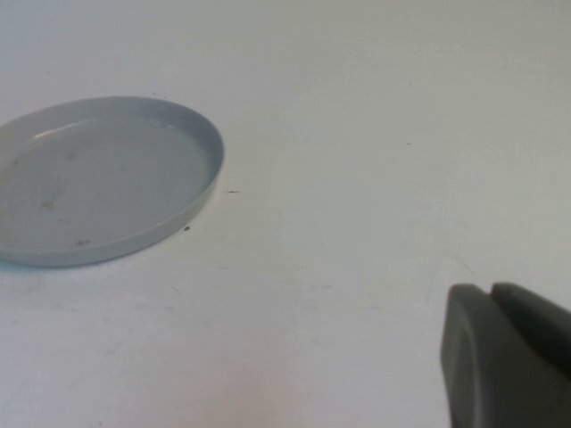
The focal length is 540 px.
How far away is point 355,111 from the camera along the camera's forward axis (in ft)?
1.486

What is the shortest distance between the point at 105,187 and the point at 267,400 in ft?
0.670

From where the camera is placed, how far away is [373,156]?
0.401 metres

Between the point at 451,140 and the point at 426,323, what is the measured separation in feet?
0.600

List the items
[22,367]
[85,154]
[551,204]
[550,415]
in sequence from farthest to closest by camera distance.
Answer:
[85,154] → [551,204] → [22,367] → [550,415]

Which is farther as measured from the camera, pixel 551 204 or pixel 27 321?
pixel 551 204

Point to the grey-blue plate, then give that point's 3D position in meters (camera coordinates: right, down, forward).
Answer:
(99, 178), at (-0.131, -0.033, 0.387)

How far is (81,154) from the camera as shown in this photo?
412 millimetres

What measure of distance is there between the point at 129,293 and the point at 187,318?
40 mm

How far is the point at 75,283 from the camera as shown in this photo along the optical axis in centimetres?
31.3

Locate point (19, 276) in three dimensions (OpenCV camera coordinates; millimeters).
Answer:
(-155, 30, 320)

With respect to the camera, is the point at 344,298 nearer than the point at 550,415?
No

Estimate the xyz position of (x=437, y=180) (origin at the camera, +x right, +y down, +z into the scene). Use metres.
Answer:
(0.106, -0.031, 0.376)

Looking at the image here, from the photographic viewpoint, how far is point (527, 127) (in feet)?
1.387

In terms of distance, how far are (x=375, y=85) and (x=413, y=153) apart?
0.375ft

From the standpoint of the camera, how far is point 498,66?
0.506 metres

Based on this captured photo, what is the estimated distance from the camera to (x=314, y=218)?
350 millimetres

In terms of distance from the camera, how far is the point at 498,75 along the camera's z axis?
49.2 centimetres
